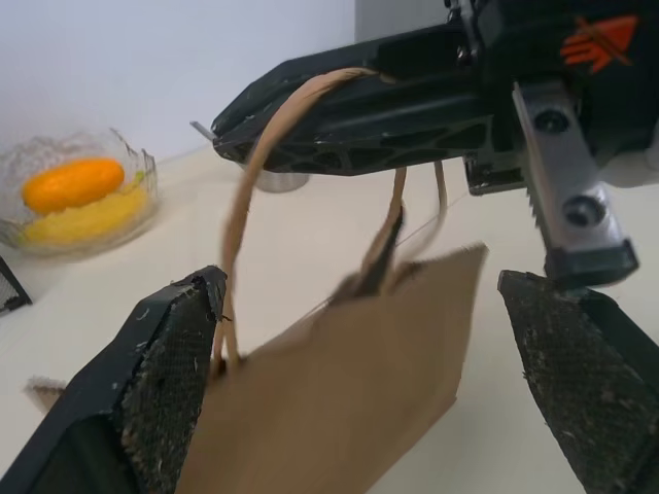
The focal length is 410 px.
Find the real distance, not the image one, between the point at x=601, y=357 and the point at x=574, y=435. (Unit: mm) Answer: 18mm.
I need to know: is the point at x=539, y=358 nearer the camera than the point at x=616, y=439 is? Answer: No.
At what distance from the camera does the point at x=545, y=191 appear? (Unit: mm) Answer: 83mm.
Which has more distance from the camera: the point at x=503, y=91 or the point at x=574, y=435? Answer: The point at x=503, y=91.
Checking: how far is the point at x=561, y=360 from my camera right now? (Unit: mm) Answer: 76mm.
